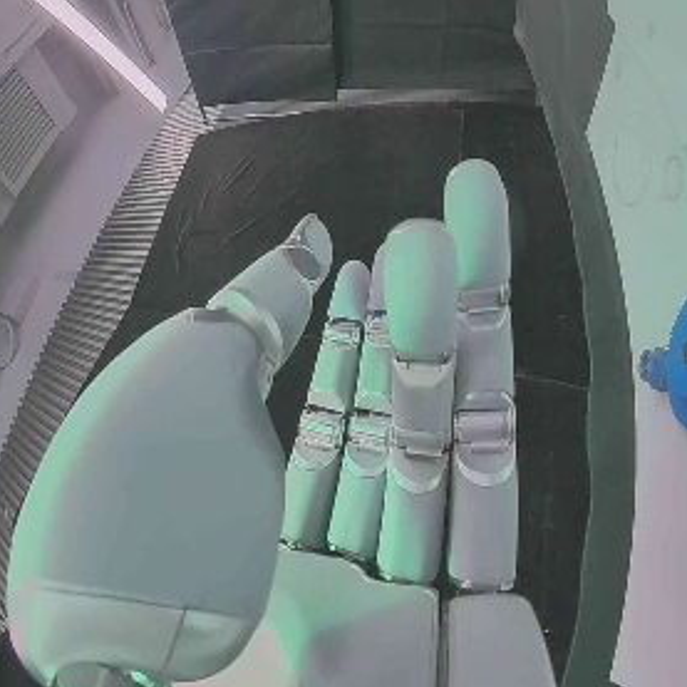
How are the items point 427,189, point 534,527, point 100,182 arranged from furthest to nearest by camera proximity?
point 100,182 → point 427,189 → point 534,527

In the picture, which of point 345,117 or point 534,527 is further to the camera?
point 345,117

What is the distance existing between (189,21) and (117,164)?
0.788m

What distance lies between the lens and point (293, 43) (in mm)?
1049

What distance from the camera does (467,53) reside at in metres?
1.016

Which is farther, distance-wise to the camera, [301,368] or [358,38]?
[358,38]

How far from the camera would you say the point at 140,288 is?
1009mm

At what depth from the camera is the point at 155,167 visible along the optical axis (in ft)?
4.309

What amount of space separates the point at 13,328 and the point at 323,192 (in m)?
1.449

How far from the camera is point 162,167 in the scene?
1294 mm

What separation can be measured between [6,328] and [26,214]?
594 mm

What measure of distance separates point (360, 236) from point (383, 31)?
0.641m

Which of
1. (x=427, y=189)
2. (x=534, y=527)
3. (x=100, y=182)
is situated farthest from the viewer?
(x=100, y=182)

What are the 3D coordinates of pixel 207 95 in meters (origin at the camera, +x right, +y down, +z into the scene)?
(-0.537, -0.862, 1.208)

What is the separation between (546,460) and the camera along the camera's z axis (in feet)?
2.312

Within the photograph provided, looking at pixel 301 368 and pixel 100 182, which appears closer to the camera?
pixel 301 368

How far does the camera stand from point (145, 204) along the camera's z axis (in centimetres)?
121.2

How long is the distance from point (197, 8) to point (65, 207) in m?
1.098

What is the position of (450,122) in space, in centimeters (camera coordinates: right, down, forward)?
(39.2, -60.2, 107.6)

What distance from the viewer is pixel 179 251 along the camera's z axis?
104.2cm

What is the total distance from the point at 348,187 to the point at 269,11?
60.5cm

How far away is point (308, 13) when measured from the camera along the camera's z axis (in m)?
0.964

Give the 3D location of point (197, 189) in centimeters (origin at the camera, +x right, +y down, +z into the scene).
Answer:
(-54.4, -48.5, 115.9)
